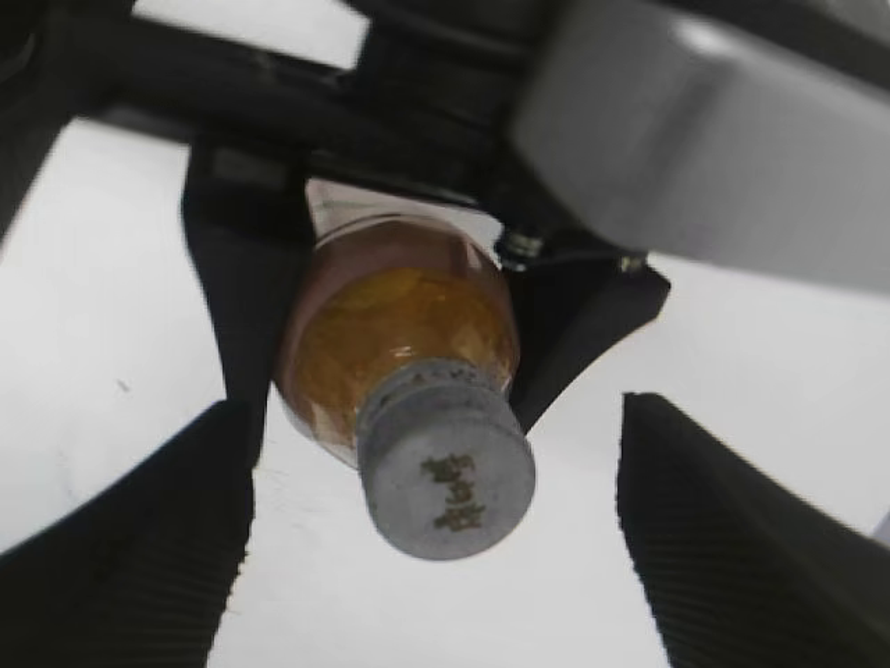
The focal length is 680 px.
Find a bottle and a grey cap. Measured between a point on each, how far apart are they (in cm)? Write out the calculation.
Bottle: at (399, 358), depth ~ 13.5 cm
Grey cap: at (447, 462), depth ~ 11.2 cm
Difference in the image plane ~ 1.8 cm
Depth difference = 13.5 - 11.2 = 2.3 cm
Straight-line distance = sqrt(difference in the image plane**2 + depth difference**2) = sqrt(1.8**2 + 2.3**2) = 2.9 cm
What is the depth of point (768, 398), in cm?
40.0
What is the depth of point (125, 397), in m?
0.313
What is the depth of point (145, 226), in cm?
29.4
